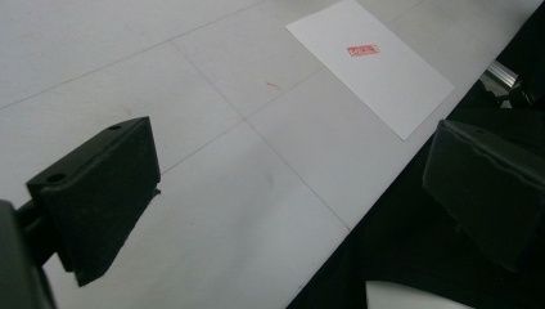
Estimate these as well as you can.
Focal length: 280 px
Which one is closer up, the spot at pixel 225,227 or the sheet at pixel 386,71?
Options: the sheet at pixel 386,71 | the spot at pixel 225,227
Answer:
the spot at pixel 225,227
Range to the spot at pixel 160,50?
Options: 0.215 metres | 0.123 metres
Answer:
0.215 metres
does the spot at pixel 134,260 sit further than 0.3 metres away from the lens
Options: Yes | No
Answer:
No
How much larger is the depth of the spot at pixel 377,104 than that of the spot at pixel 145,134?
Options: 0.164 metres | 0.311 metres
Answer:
0.164 metres
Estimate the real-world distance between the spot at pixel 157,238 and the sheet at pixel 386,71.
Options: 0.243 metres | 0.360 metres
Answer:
0.243 metres
